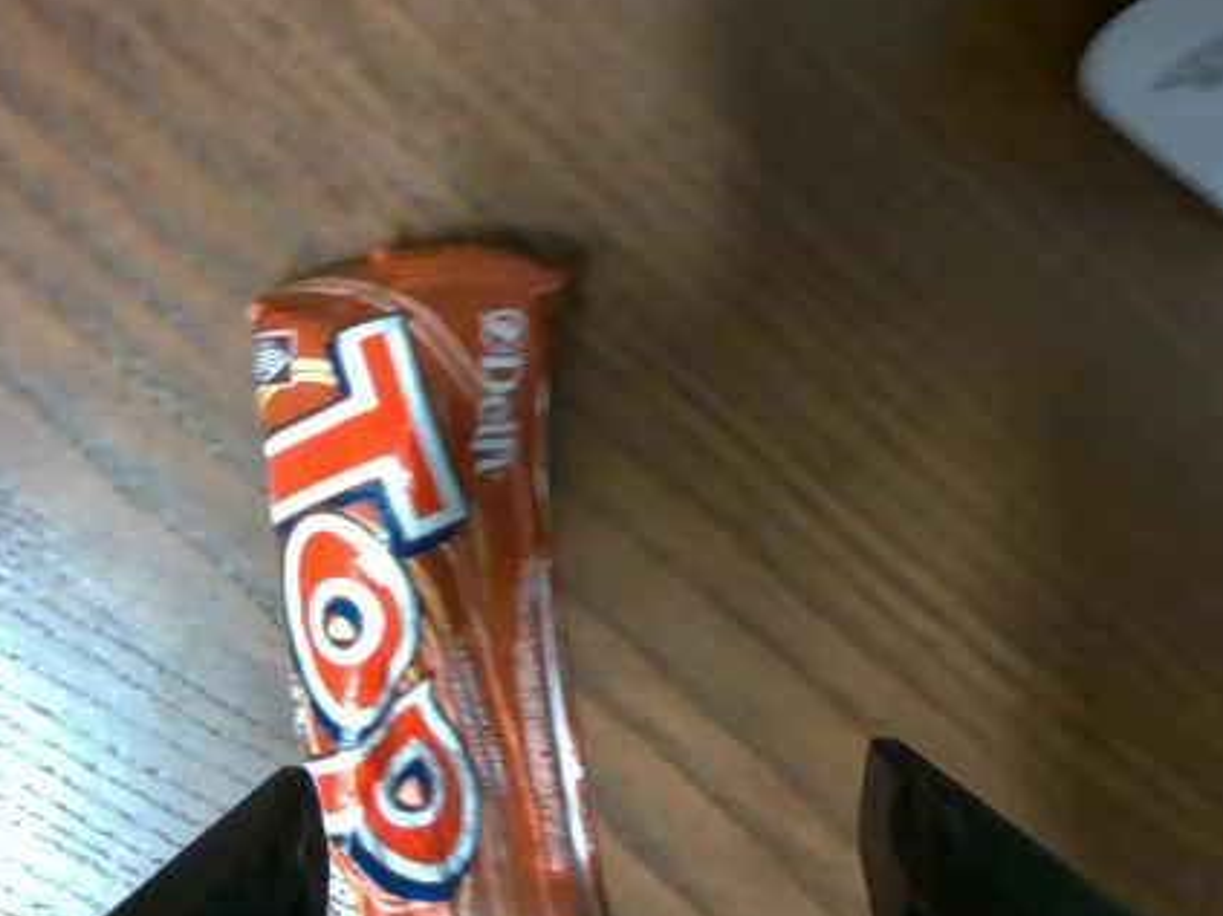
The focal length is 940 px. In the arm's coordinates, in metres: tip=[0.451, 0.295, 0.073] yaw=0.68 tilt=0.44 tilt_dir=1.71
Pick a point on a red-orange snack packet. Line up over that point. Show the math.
Red-orange snack packet: at (406, 339)
Where the gripper would land: (468, 663)
Gap right in the picture ≈ -0.013 m
Gap up in the picture ≈ 0.054 m
Picture right, in the arm's axes = (cos(yaw), sin(yaw)) = (cos(0.68), sin(0.68)) = (0.778, 0.629)
Picture up, in the arm's axes = (-sin(yaw), cos(yaw)) = (-0.629, 0.778)
Move = gap right × picture right + gap up × picture up = -0.013 × (0.778, 0.629) + 0.054 × (-0.629, 0.778) = (-0.044, 0.034) m
New position = tip + move = (0.451, 0.295) + (-0.044, 0.034) = (0.407, 0.329) m
Distance to move = √((-0.044)² + 0.034²) = 0.056 m
Lined up before the move (within 0.02 m)? 0.056 ≥ 0.02, so no
